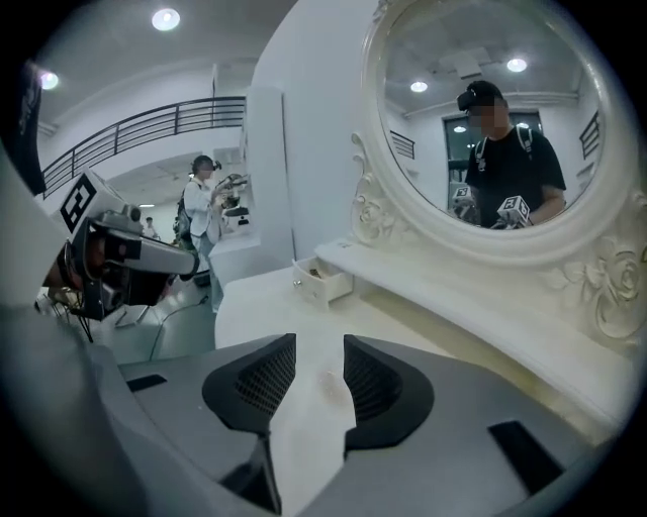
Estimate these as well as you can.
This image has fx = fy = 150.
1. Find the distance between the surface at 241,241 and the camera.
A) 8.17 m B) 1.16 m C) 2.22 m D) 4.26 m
B
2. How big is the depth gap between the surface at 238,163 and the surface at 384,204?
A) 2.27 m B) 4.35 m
A
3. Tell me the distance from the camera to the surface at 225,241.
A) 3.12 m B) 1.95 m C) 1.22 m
C
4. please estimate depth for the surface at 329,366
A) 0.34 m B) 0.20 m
B
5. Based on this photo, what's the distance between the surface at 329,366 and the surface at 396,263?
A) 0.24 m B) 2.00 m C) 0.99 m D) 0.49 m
A
